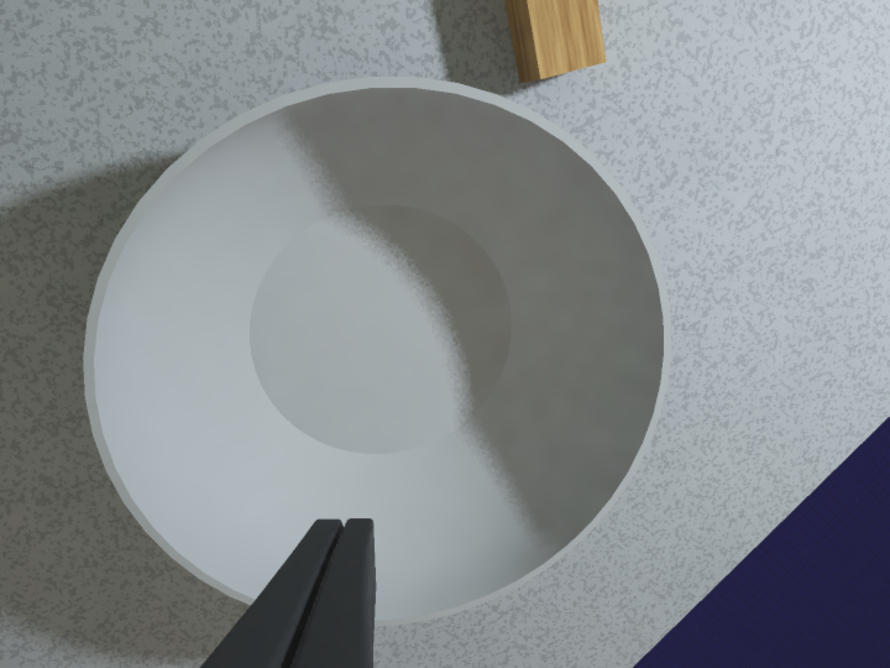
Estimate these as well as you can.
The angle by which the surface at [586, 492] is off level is 80°.
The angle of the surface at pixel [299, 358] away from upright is 90°.
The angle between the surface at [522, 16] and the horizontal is 90°.
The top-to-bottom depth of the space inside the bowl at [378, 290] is 5.7 centimetres.
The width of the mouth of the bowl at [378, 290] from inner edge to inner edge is 19.5 centimetres.
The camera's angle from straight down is 21°.
